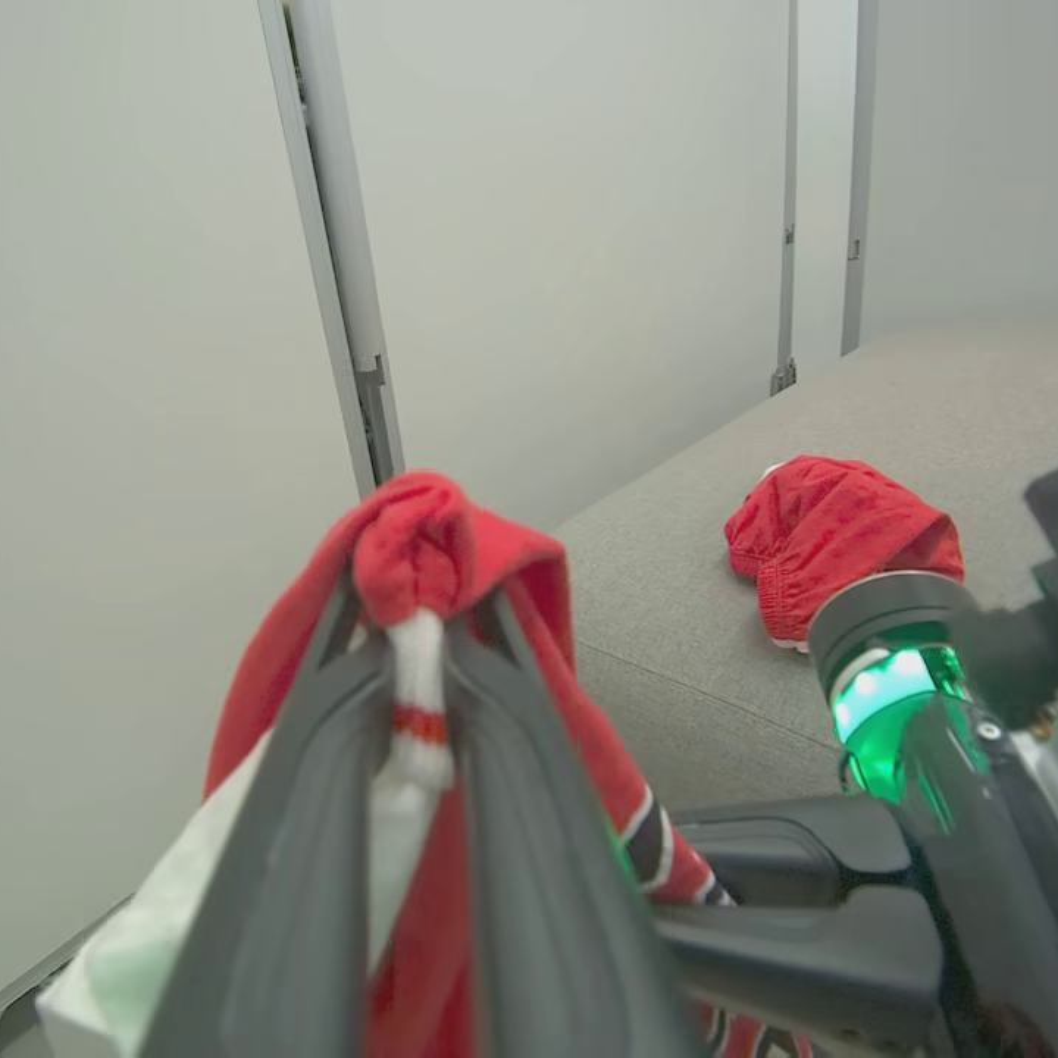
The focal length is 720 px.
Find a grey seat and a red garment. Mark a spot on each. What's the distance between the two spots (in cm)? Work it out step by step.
Grey seat: pixel (974, 409), depth ~ 74.1 cm
Red garment: pixel (830, 526), depth ~ 43.8 cm
Difference across the image ~ 34.2 cm
Depth difference = 74.1 - 43.8 = 30.3 cm
Total distance = sqrt(difference across the image**2 + depth difference**2) = sqrt(34.2**2 + 30.3**2) = 45.7 cm
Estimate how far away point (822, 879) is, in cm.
12.8
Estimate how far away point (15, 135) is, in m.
0.516
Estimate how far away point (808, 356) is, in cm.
152.0
